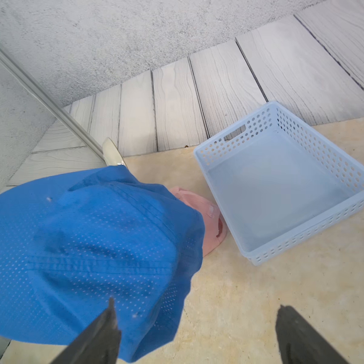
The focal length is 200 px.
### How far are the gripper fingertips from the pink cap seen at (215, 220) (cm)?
35.2 centimetres

